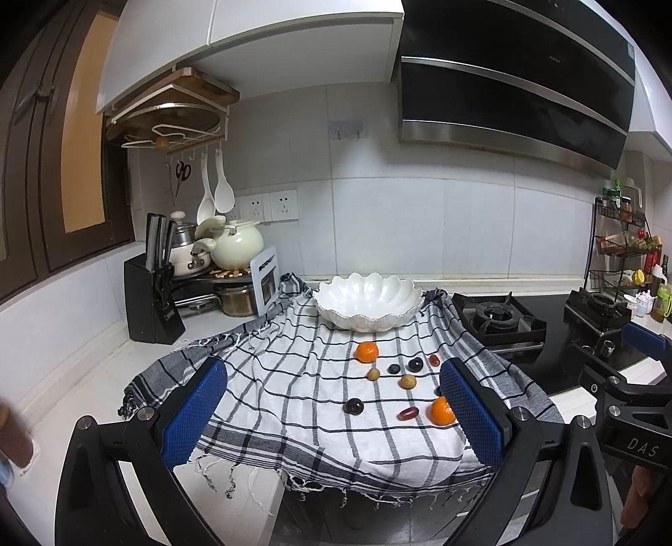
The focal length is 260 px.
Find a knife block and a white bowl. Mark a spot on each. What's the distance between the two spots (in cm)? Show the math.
Knife block: pixel (155, 321), depth ≈ 53.5 cm
White bowl: pixel (360, 304), depth ≈ 72.5 cm
Gap across the image ≈ 52.7 cm
Depth gap = 72.5 − 53.5 = 19.0 cm
Straight-line distance = √(gap across the image² + depth gap²) = √(52.7² + 19.0²) = 56.0 cm
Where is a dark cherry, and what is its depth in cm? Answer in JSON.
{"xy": [353, 406], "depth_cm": 36.0}
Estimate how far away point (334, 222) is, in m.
0.758
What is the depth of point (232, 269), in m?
0.677
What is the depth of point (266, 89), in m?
0.579
